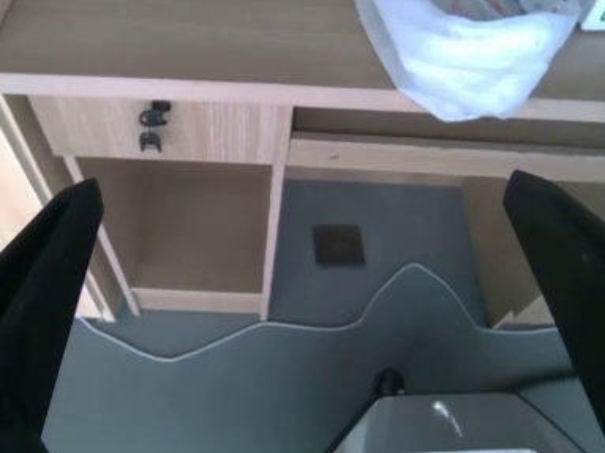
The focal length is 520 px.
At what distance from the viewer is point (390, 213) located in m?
1.32

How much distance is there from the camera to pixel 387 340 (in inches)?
45.08

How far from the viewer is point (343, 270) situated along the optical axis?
122.1cm

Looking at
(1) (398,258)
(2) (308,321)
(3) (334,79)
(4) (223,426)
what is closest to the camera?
(3) (334,79)

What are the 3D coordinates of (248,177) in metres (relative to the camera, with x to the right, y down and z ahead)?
(-0.125, -0.111, 1.185)

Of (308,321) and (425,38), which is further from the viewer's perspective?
(308,321)

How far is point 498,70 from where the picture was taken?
19.50 inches

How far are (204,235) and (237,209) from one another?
99 millimetres

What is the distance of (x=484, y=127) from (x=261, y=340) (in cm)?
66.0

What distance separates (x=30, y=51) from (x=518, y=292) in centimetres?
96.4

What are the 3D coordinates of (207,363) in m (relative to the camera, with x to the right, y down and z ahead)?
(-0.199, 0.287, 1.072)

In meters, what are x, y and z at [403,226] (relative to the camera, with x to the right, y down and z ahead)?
(0.245, 0.001, 1.306)

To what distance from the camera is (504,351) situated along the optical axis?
1166 mm

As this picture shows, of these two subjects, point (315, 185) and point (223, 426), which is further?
point (315, 185)

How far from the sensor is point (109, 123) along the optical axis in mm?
579

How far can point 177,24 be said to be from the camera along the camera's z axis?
565 mm

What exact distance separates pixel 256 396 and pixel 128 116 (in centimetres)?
68.0

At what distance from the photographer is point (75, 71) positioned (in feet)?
1.67

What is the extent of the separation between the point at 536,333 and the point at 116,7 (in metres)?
1.08

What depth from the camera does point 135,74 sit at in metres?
0.52

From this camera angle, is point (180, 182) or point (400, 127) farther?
point (180, 182)

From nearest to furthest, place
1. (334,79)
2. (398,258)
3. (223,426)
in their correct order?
(334,79), (223,426), (398,258)

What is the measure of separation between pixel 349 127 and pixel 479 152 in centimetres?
16.0
